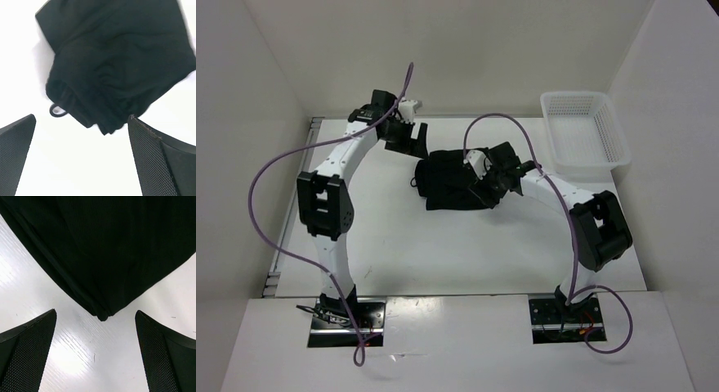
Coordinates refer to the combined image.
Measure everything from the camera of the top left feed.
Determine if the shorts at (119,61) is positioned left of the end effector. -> No.
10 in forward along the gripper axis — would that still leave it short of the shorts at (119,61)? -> No.
